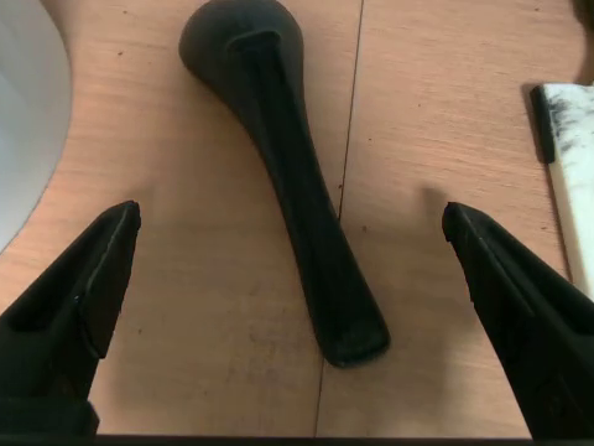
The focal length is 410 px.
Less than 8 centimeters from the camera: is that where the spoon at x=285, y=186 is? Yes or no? no
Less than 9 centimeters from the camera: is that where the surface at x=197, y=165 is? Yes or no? no
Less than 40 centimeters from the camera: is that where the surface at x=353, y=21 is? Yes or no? yes
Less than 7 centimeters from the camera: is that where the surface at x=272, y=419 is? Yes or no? no
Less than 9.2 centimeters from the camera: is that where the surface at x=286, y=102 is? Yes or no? no
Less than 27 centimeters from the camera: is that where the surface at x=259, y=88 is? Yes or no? yes
